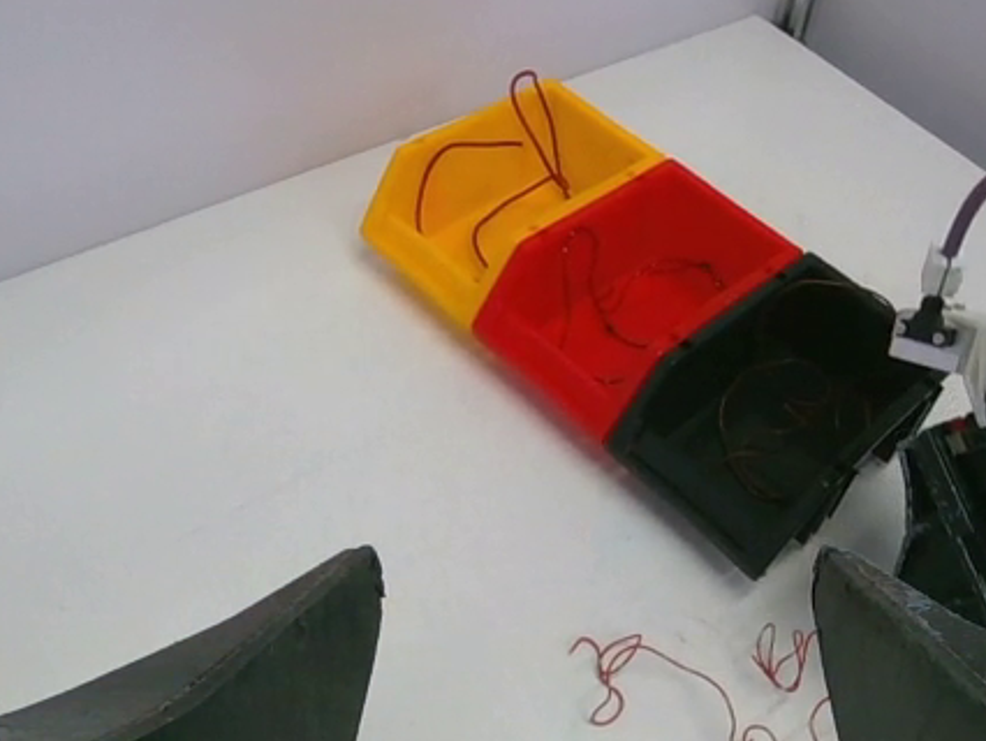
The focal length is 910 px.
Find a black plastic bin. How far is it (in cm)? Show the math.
Position in the image: (751, 427)
Edge pixels: (701, 330), (850, 479)
Size in the image = √((850 - 701)² + (479 - 330)²) = 211 px
Physical size ≈ 12.2 cm
Depth = focal length × physical size / size in the image = 910 × 12.2 / 211 = 52.6 cm
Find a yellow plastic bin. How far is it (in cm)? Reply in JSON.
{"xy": [468, 188], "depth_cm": 65.3}
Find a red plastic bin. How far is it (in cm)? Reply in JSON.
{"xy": [602, 292], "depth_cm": 62.8}
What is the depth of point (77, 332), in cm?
58.3
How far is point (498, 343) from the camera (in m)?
0.572
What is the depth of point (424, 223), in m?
0.642
